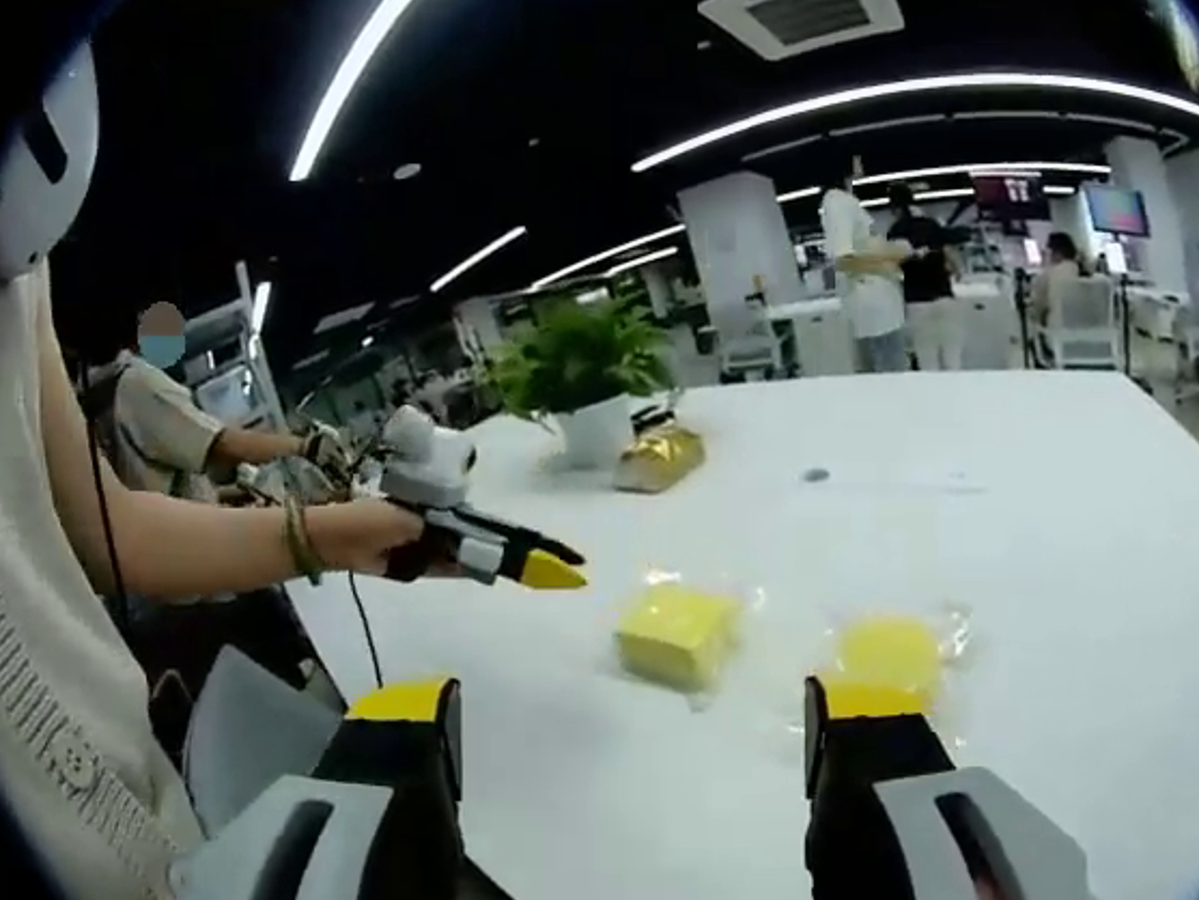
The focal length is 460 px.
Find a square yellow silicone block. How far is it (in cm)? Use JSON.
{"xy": [679, 631], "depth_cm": 34.9}
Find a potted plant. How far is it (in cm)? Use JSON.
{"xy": [569, 371], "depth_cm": 82.3}
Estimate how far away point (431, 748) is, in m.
0.071
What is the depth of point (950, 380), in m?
0.818
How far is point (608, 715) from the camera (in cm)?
33.2
